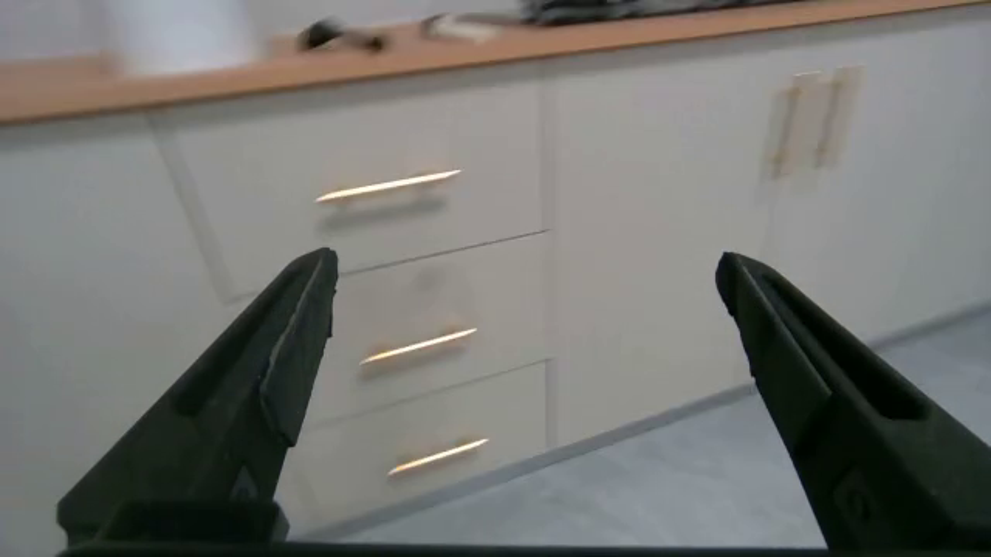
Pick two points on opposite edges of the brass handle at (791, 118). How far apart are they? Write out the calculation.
Real size ≈ 15.2 cm
Endpoints: (774, 174), (806, 73)
Size in pixels = √((806 - 774)² + (174 - 73)²) = 106 px
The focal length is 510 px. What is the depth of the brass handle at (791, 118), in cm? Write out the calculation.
Distance = focal length × real size / size in pixels = 510 × 15.2 / 106 = 73.1 cm
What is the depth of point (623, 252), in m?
0.78
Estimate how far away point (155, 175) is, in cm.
50.2
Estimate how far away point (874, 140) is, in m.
0.85
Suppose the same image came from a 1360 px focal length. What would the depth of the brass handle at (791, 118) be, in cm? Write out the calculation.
Distance = focal length × real size / size in pixels = 1360 × 15.2 / 106 = 195.0 cm
